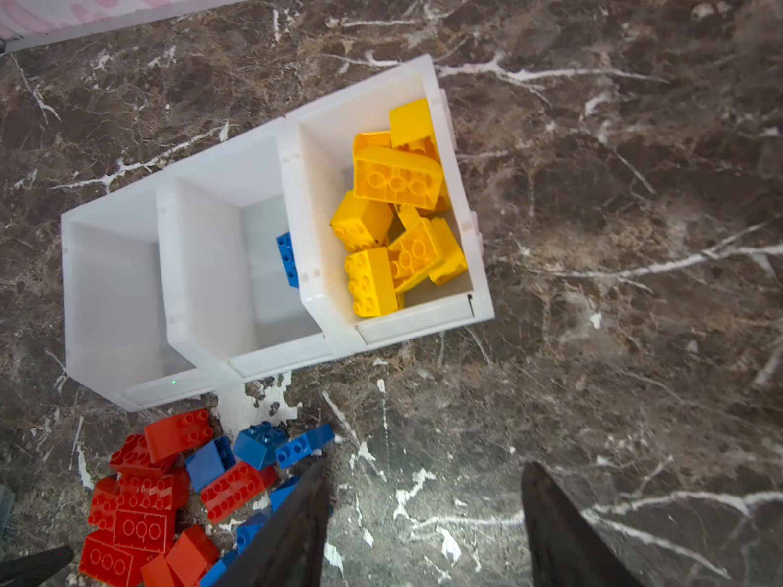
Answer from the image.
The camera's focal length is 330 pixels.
Toward the yellow brick @ (x=378, y=300), the blue lego @ (x=290, y=453) must move in the image in this vertical direction: up.
The answer for where the yellow brick @ (x=378, y=300) is vertically in the image relative to the blue brick @ (x=261, y=439) is up.
Horizontal centring requires the blue brick @ (x=261, y=439) to move toward the right.
